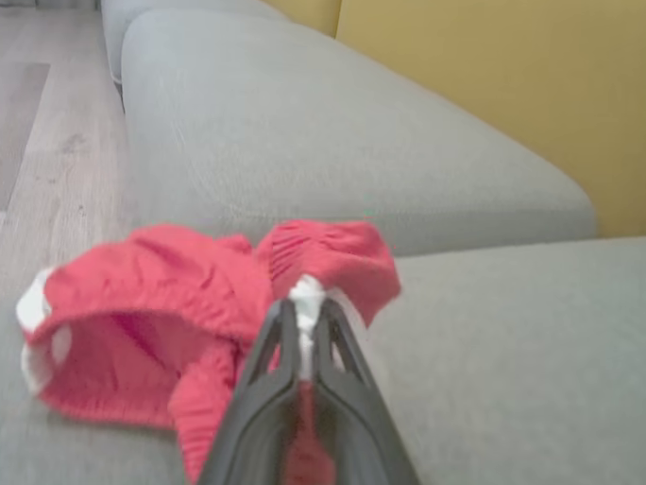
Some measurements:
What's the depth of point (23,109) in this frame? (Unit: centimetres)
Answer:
138.4
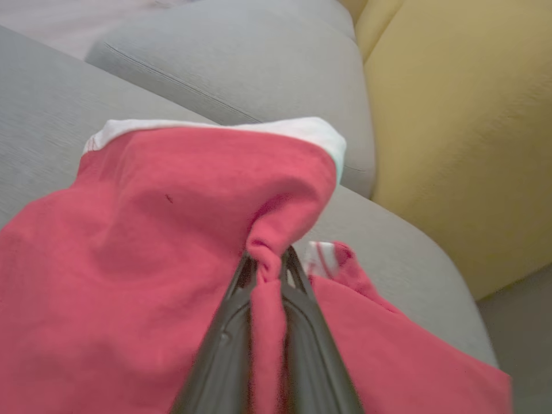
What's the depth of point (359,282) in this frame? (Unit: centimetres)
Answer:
19.3
